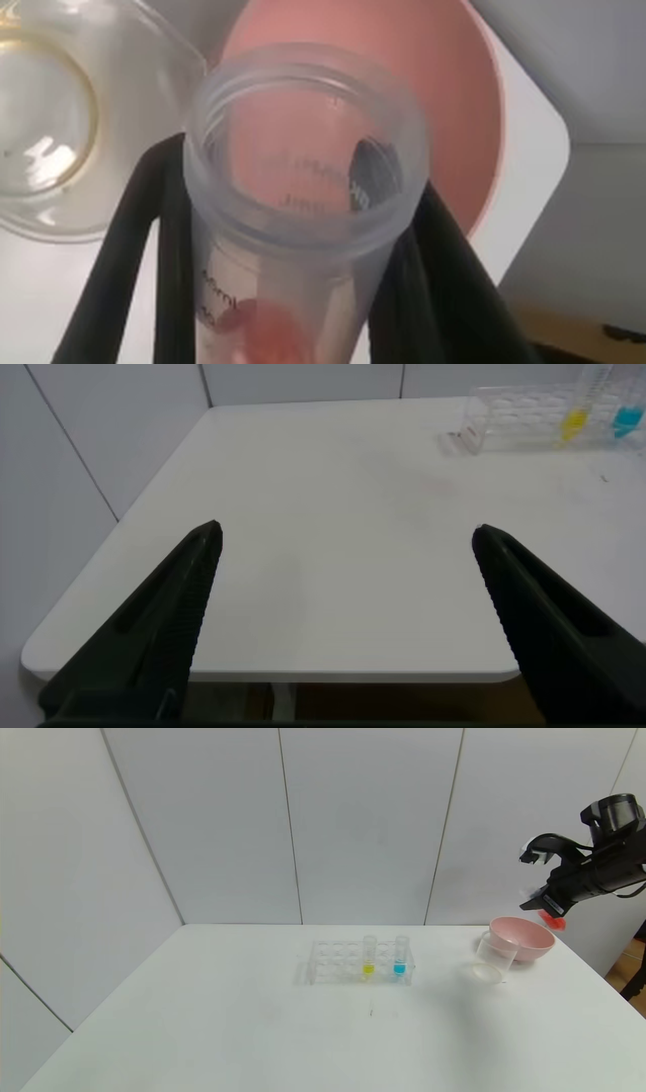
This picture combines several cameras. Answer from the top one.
**Question:** Please tell me the depth of the cup near <49, 102> as seen from the camera. Give it in cm. Leave out the unit.
**Answer:** 28.4

**Question:** Please tell me the depth of the red tube near <274, 280> as seen from the camera. Give it in cm. Leave out the unit.
**Answer:** 9.8

**Question:** Please tell me the depth of the bowl near <444, 57> as seen from the camera. Give it in cm. Leave out the unit.
**Answer:** 33.3

**Question:** Please tell me the depth of the point at <504, 4> as seen from the camera. Give it in cm. Leave out the unit.
**Answer:** 40.8

**Question:** Please tell me the depth of the point at <583, 152> as seen from the camera. Give it in cm. Leave out the unit.
**Answer:** 49.8

**Question:** Please tell me the depth of the point at <344, 248> as seen from the camera. Give it in cm. Leave out the unit.
**Answer:** 9.3

**Question:** In this photo, does the point at <100, 230> lie less than 62 cm from the point the shot was taken from? Yes or no?
**Answer:** Yes

